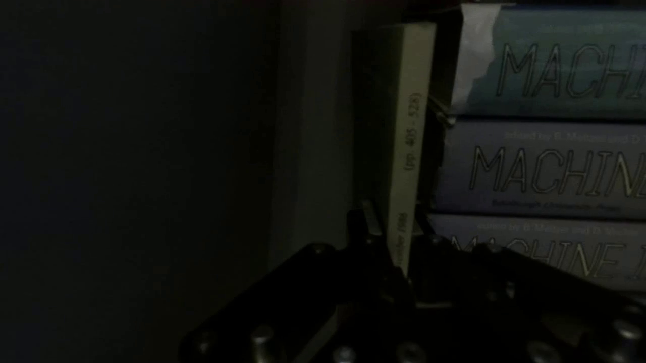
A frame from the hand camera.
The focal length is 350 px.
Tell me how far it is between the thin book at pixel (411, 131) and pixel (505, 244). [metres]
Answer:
0.088 metres
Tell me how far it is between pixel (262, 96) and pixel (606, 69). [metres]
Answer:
0.194 metres
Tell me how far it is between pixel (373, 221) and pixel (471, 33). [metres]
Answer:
0.081 metres
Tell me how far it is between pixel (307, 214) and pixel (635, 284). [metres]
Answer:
0.240 metres
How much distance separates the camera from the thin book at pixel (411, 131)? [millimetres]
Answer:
111 millimetres
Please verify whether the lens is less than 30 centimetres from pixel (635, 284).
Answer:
Yes
